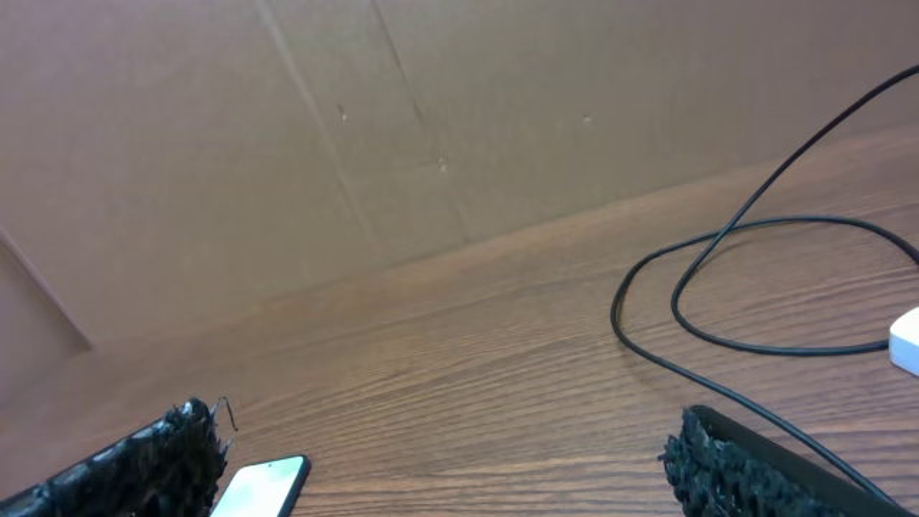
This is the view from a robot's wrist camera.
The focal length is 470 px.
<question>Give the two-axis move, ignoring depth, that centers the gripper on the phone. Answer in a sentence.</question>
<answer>Centering the claw on the phone means moving it 6.1 inches to the left and 10.0 inches down.</answer>
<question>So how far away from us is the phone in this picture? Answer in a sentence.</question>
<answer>From where the picture was taken, the phone is about 14.8 inches away.</answer>
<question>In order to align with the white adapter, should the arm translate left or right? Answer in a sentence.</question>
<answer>Horizontally, the white adapter is offset from the gripper to the right.</answer>
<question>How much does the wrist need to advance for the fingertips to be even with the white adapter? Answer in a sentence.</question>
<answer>The remaining forward travel before the fingers are even with the white adapter is 6.0 inches.</answer>
